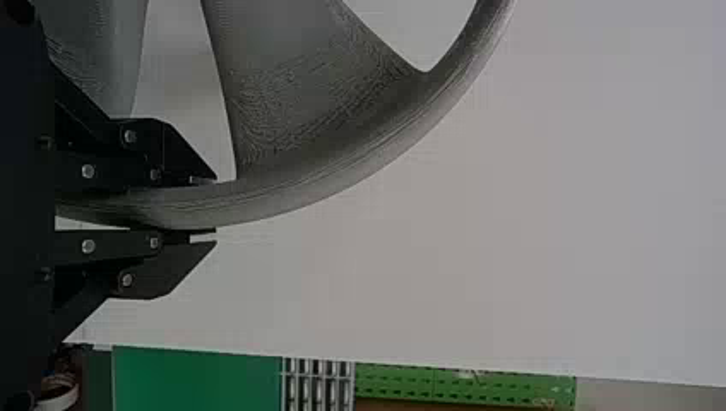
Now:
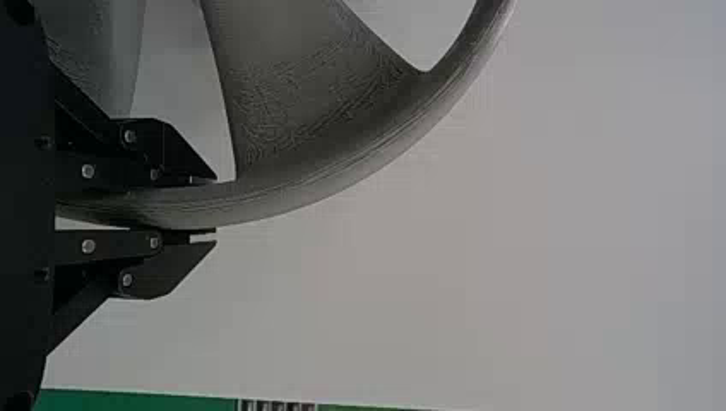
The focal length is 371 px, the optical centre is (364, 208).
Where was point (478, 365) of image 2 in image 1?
[468, 331]
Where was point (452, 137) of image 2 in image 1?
[441, 149]
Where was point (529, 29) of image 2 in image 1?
[502, 57]
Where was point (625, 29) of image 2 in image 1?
[586, 50]
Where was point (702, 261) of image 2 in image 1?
[662, 243]
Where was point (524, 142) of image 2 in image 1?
[501, 150]
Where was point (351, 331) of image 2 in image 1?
[365, 304]
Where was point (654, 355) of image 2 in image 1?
[620, 323]
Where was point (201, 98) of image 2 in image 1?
hidden
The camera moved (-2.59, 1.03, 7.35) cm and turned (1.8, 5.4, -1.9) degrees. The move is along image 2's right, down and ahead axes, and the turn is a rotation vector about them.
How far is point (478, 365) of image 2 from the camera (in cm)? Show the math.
In image 1: (468, 331)
Lens distortion: small
Corrected for the turn = (468, 331) rotated by (-1.8, -5.4, 1.9) degrees = (428, 344)
Shift in x = 428 - 478 = -50 px
Pixels from centre = 428 - 364 = 64 px
Depth = (focal length * move right - pixels from centre * move ahead) / shift = (371 * (-2.59) - 64 * 7.35) / (-50) = (-960.89 - 470.4) / (-50) = -1431.29 / (-50) = 28.6 cm
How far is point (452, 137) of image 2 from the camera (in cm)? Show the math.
In image 1: (441, 149)
Lens distortion: small
Corrected for the turn = (441, 149) rotated by (-1.8, -5.4, 1.9) degrees = (407, 164)
Shift in x = 407 - 452 = -45 px
Pixels from centre = 407 - 364 = 43 px
Depth = (focal length * move right - pixels from centre * move ahead) / shift = (371 * (-2.59) - 43 * 7.35) / (-45) = (-960.89 - 316.05) / (-45) = -1276.94 / (-45) = 28.4 cm
